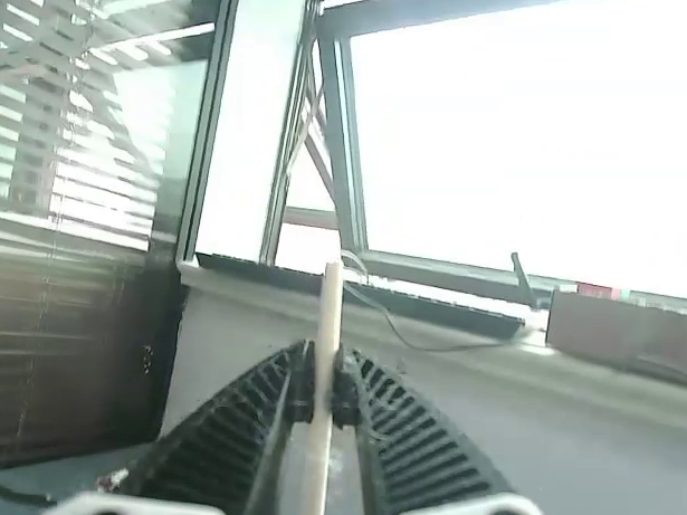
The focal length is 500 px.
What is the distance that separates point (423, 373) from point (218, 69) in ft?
1.777

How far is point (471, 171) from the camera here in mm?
842

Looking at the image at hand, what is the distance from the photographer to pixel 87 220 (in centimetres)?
66.7

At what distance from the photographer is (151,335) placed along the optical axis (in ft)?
2.457

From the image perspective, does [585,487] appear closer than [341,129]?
Yes

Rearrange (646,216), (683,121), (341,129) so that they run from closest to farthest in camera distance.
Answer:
(683,121)
(646,216)
(341,129)

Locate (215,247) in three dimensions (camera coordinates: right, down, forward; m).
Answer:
(-0.201, -0.016, 0.794)

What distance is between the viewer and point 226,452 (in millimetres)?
89

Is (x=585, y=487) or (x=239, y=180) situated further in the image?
(x=239, y=180)

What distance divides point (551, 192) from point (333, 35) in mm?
473

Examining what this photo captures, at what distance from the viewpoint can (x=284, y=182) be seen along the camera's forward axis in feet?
2.951

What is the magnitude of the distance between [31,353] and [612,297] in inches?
25.58

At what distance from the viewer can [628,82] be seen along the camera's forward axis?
67.0 cm

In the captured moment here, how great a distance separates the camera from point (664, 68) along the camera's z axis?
642 mm

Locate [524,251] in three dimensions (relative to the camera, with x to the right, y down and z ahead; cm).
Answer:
(29.7, -0.9, 82.0)

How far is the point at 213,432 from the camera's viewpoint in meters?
0.094

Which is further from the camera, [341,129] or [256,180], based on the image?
[341,129]

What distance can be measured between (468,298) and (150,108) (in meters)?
0.578

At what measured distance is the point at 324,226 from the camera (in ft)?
4.109

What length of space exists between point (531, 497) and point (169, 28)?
0.725 metres

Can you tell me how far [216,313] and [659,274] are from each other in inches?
24.82

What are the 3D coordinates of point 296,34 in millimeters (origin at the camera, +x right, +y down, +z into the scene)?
(-82, -393, 893)

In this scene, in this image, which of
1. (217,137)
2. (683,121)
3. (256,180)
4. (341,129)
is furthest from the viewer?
(341,129)
